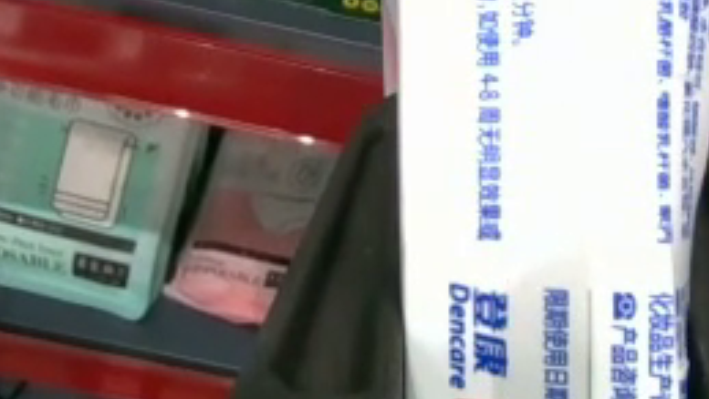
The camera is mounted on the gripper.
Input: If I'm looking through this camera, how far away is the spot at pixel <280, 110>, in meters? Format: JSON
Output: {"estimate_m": 0.364}
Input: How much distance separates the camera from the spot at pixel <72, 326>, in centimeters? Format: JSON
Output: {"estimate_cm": 73.3}
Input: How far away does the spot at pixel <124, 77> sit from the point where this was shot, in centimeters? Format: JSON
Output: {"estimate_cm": 37.0}
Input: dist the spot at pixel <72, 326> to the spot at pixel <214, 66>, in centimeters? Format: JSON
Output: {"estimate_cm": 43.7}
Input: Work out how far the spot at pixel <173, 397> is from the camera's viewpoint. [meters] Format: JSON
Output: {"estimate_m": 0.735}
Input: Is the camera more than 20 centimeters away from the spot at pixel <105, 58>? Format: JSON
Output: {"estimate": true}
